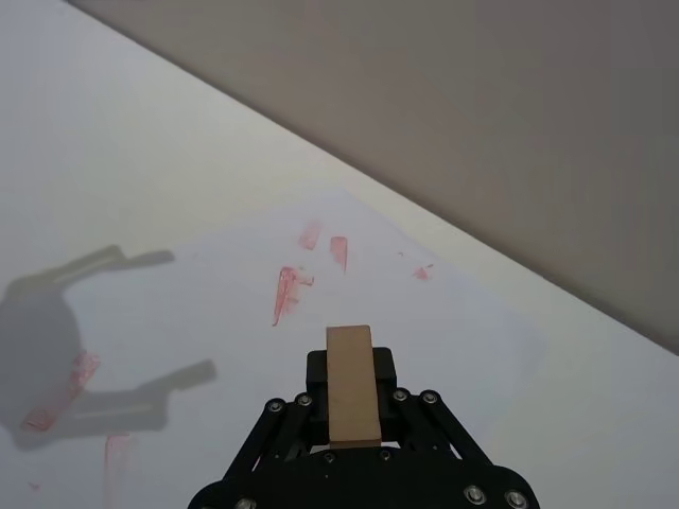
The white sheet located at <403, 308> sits 28.6 cm from the camera.
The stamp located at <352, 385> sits 14.5 cm from the camera.
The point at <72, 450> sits 19.0 cm from the camera.
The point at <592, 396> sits 26.9 cm from the camera.
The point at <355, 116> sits 38.3 cm from the camera.
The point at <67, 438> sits 19.2 cm from the camera.
